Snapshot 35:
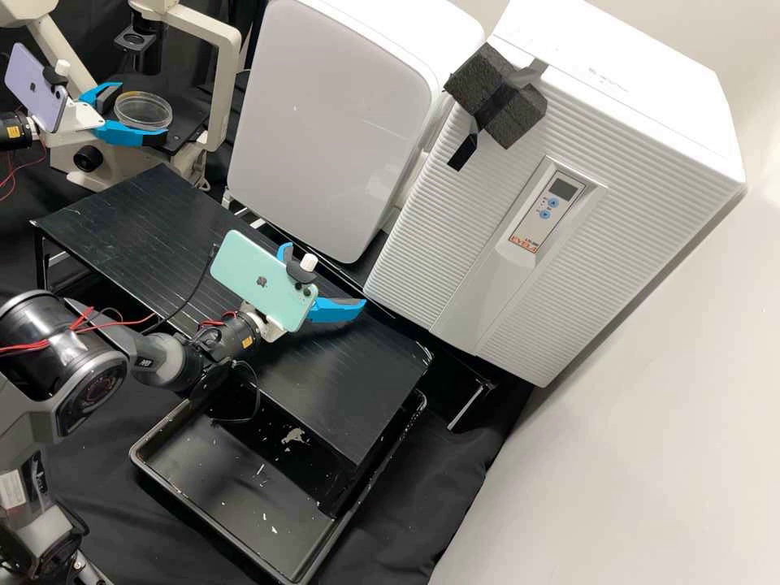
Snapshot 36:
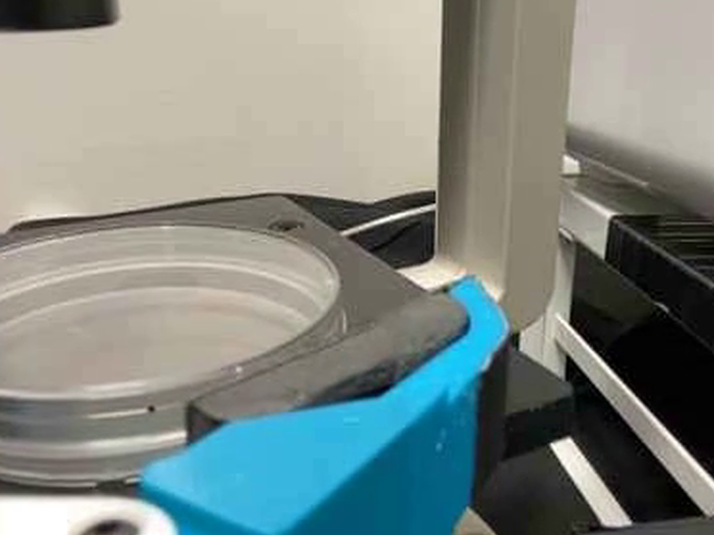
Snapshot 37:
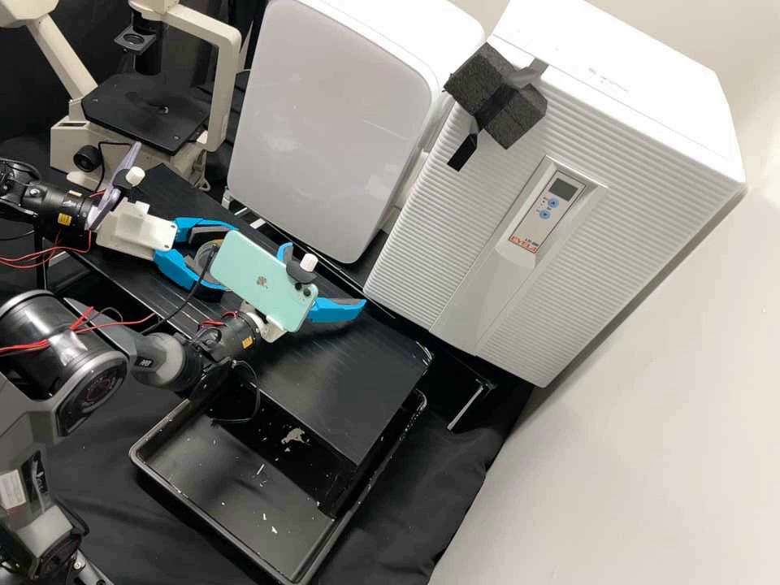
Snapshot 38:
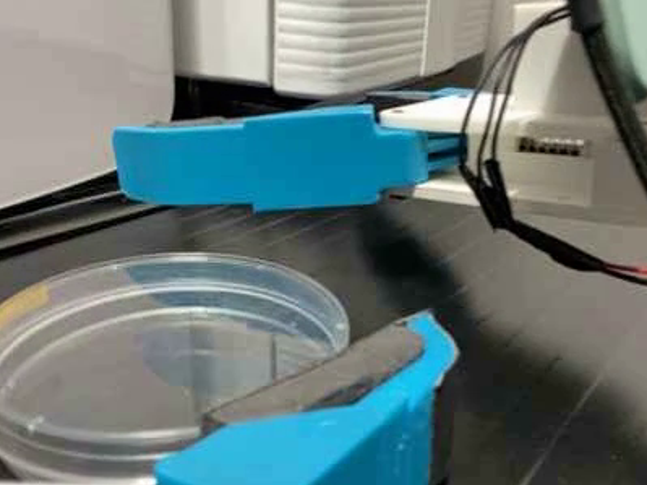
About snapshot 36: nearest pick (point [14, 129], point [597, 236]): point [597, 236]
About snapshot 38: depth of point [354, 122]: 24 cm
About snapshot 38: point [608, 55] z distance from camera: 13 cm
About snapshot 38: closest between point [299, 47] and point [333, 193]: point [333, 193]
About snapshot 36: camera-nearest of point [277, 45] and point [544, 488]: point [544, 488]
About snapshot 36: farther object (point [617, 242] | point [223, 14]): point [223, 14]
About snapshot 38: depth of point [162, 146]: 26 cm
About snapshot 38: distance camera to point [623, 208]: 20 cm
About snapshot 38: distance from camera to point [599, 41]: 13 cm
